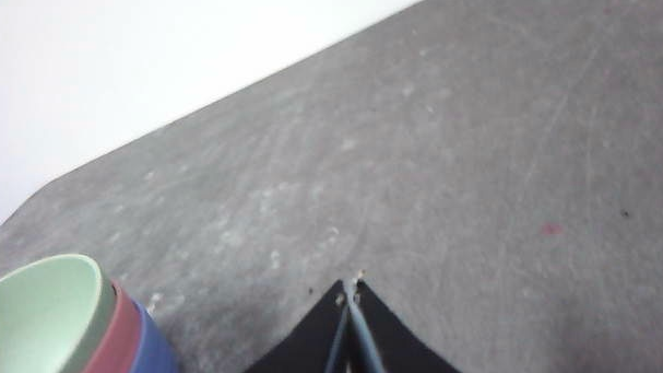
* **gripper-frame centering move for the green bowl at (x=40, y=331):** left 19 centimetres, down 12 centimetres
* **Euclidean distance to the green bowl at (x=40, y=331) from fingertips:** 27 centimetres
